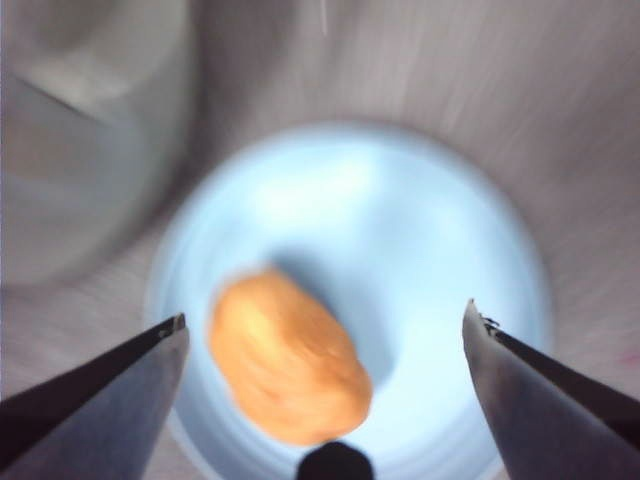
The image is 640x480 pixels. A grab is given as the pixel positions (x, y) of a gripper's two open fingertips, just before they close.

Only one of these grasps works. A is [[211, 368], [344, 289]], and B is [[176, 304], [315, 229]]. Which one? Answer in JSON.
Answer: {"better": "A", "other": "slips"}

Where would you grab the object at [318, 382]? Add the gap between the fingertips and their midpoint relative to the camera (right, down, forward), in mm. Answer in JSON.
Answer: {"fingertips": [[213, 385], [363, 306]], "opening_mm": 86, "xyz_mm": [-20, 54, 227]}

